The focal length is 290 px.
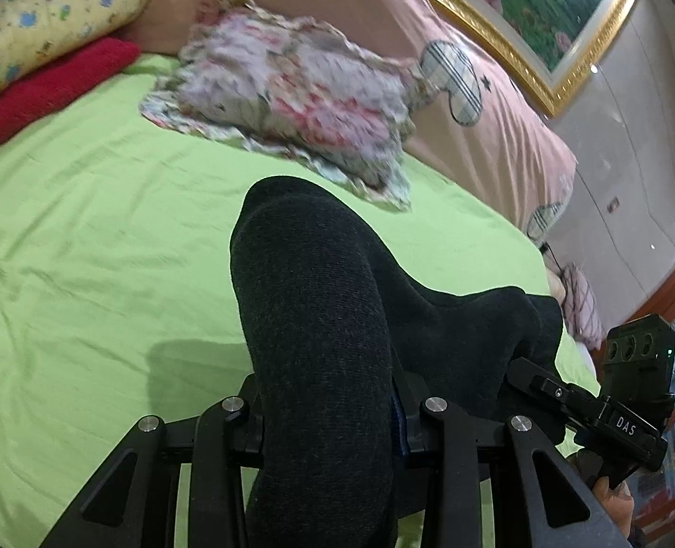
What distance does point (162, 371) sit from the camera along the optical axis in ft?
0.521

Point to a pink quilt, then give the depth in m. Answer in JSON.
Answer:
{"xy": [481, 123], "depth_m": 0.547}

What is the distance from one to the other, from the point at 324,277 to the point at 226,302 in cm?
15.4

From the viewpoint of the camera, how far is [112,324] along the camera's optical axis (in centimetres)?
15.4

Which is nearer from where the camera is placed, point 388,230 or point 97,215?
point 97,215

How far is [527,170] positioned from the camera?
2.164ft

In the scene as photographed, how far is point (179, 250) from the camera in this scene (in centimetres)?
22.1

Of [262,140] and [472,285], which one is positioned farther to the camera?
[472,285]

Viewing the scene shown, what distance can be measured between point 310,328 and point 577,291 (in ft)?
5.679

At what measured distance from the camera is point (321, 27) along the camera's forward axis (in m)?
0.340

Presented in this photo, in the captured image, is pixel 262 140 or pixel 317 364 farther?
pixel 262 140

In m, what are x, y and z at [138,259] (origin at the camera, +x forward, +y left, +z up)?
(0.193, 0.159, 0.012)

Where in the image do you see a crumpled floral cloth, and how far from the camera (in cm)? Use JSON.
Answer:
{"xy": [293, 99], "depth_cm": 36.3}

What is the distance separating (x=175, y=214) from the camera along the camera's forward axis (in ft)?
0.785

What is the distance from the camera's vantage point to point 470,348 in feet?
0.491

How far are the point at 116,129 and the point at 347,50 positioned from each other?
36.4 cm

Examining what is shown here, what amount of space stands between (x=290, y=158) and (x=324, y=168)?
5.6cm

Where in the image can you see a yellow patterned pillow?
[48, 19]

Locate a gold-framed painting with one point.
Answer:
(551,5)

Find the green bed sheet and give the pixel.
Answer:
(81, 240)

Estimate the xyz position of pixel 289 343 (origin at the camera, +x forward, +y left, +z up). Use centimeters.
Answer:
(8.1, 1.4, -2.0)

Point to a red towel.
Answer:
(43, 95)

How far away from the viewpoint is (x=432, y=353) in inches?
5.72
